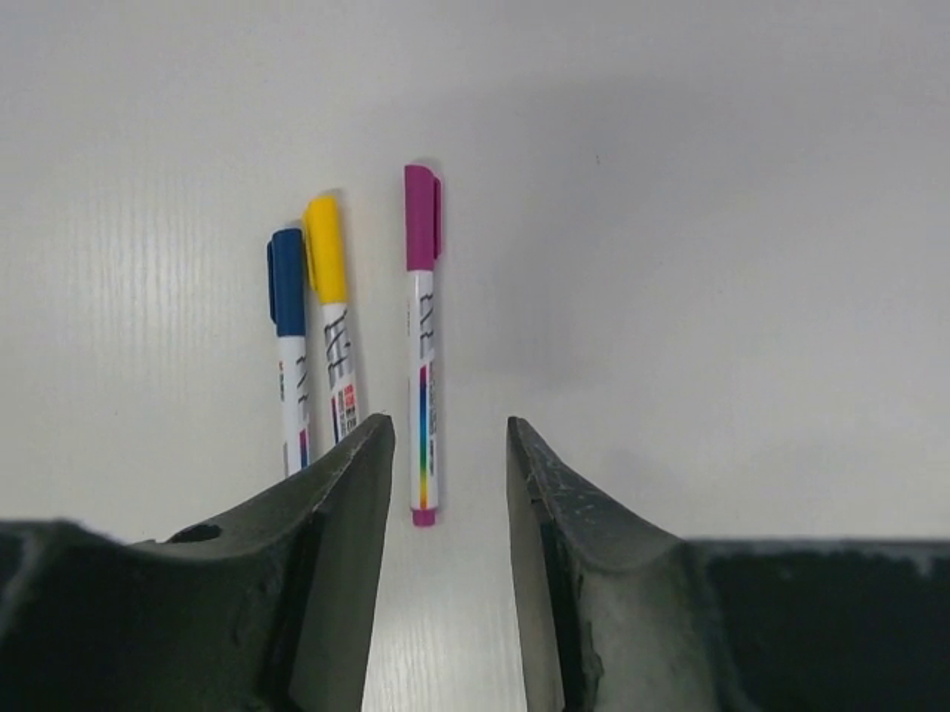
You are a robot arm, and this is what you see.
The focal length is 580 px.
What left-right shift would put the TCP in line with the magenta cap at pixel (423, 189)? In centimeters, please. left 2.2
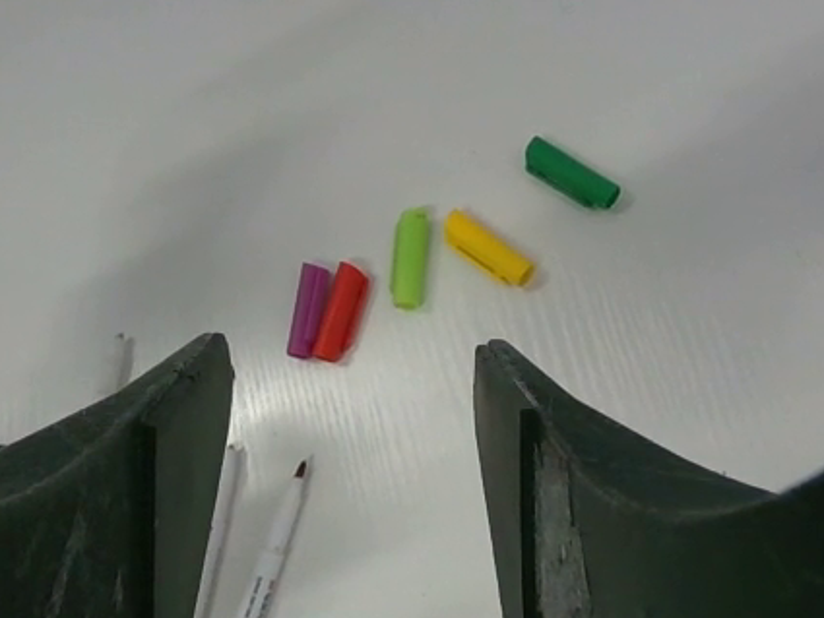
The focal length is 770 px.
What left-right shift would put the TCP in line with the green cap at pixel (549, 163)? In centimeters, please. right 7.1
